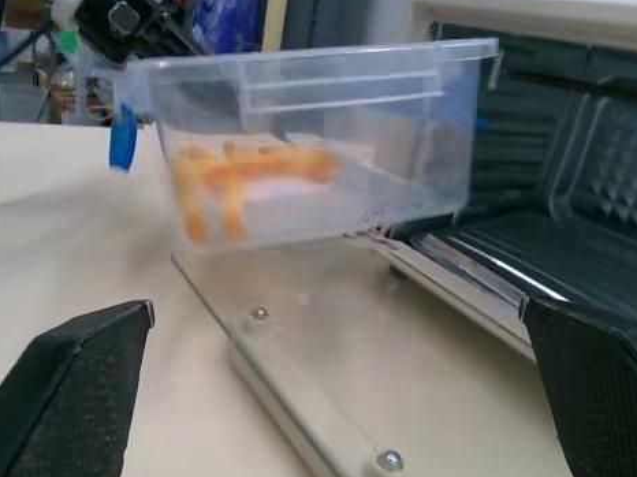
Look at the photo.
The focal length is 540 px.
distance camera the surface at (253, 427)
9.1 inches
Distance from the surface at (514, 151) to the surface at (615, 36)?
7.3 inches
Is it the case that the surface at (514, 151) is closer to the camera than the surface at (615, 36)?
no
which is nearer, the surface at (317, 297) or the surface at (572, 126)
the surface at (317, 297)
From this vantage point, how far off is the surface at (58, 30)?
13.2 inches
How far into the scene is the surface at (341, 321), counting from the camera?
12.6 inches
